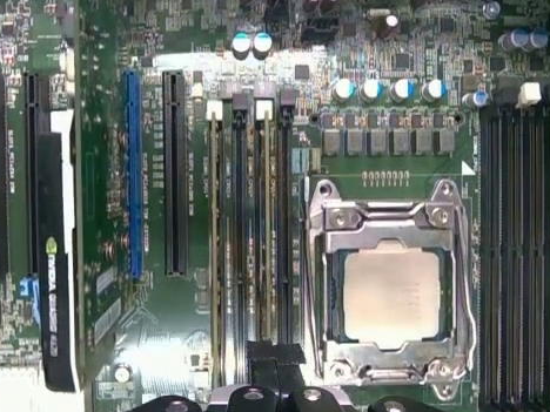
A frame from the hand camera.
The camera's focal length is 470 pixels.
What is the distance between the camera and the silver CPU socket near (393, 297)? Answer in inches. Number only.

8.4

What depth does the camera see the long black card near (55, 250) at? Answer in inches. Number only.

5.4

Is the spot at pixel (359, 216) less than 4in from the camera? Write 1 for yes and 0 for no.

0

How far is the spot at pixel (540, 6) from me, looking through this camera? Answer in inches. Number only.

8.6

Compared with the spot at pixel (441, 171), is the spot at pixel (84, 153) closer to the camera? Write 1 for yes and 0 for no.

1

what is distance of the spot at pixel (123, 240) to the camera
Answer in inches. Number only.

7.2

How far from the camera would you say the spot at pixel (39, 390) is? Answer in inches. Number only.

7.9

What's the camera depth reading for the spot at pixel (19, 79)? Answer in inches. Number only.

7.8

